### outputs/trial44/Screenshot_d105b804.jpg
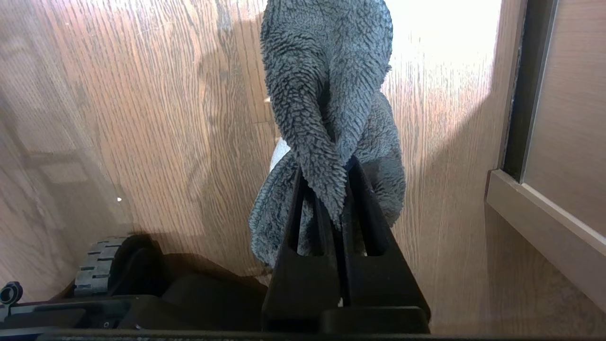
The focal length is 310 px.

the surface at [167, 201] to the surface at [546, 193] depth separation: 102 millimetres.
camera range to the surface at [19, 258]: 576 millimetres.
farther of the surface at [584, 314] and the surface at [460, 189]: The surface at [584, 314].
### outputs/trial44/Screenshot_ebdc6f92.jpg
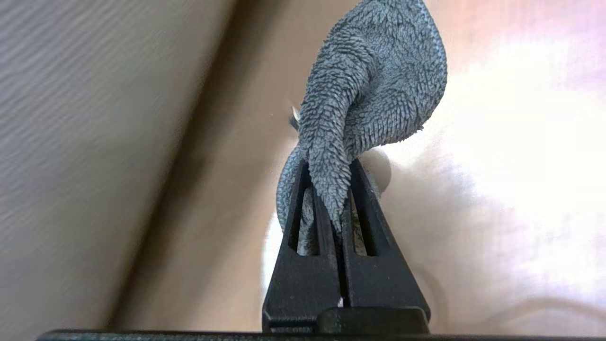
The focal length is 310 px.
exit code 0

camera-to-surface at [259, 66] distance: 267 millimetres.
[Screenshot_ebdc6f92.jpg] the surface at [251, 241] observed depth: 248 millimetres.
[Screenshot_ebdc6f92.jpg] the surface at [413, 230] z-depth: 209 millimetres.
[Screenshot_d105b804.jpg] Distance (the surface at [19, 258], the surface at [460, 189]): 817 millimetres.
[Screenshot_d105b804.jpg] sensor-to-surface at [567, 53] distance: 367 millimetres.
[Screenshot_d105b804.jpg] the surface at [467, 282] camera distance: 582 millimetres.
